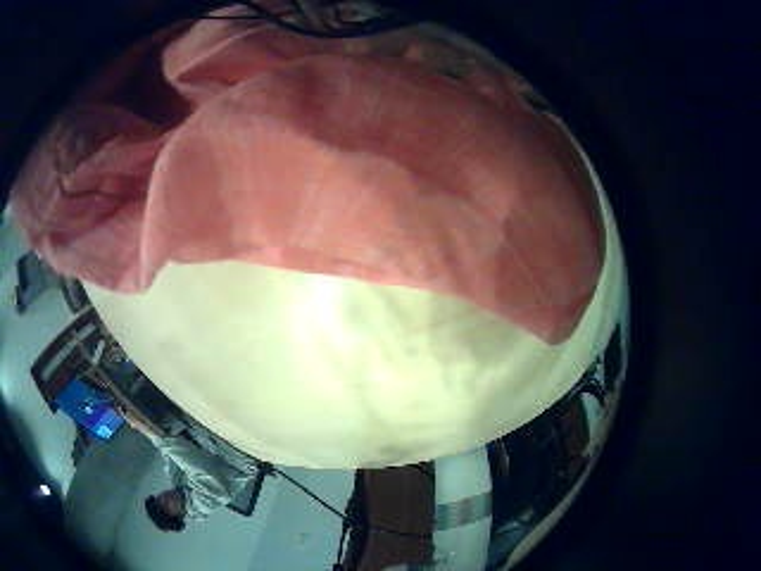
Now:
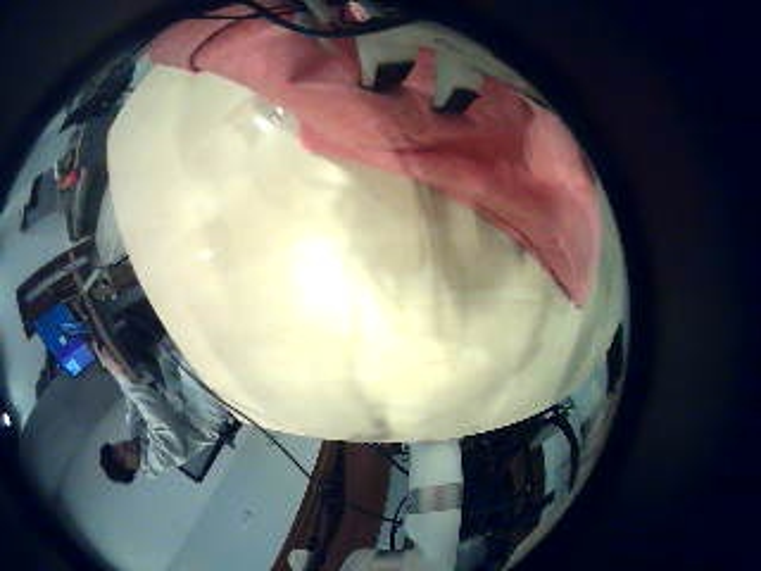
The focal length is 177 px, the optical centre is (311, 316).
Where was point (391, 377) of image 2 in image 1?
[381, 427]
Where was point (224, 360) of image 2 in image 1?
[226, 421]
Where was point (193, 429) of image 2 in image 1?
[231, 467]
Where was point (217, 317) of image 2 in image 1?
[203, 391]
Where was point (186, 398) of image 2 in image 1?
[218, 440]
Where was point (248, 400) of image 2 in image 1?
[262, 449]
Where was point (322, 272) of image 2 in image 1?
[264, 354]
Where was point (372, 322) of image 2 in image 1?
[336, 390]
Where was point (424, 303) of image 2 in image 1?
[389, 365]
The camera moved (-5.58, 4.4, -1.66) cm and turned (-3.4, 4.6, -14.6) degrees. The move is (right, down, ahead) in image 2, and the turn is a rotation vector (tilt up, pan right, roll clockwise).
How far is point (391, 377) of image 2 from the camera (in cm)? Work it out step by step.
In image 1: (381, 427)
Lens distortion: too large to triangulate
Depth: about 16.8 cm
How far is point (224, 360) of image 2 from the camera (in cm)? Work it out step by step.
In image 1: (226, 421)
Lens distortion: too large to triangulate
Depth: about 25.0 cm
